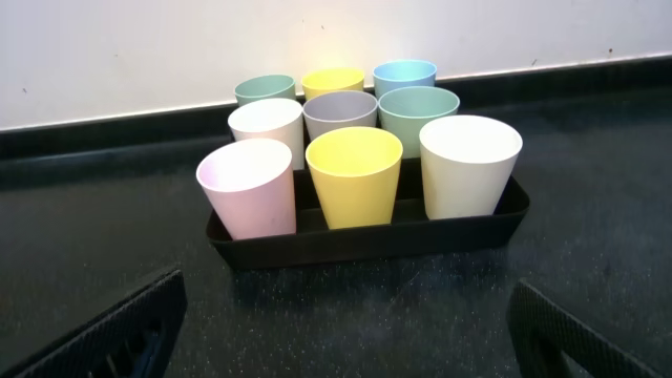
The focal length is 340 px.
Between the black tray near 416,235 and the green cup near 412,105, what's the distance in centimeters? Leave out the unit.

16.6

For the yellow cup near 353,153, is its width over 3 cm?

yep

Tell me which of the yellow cup near 353,153 and the green cup near 412,105 is more distant from the lens.

green cup

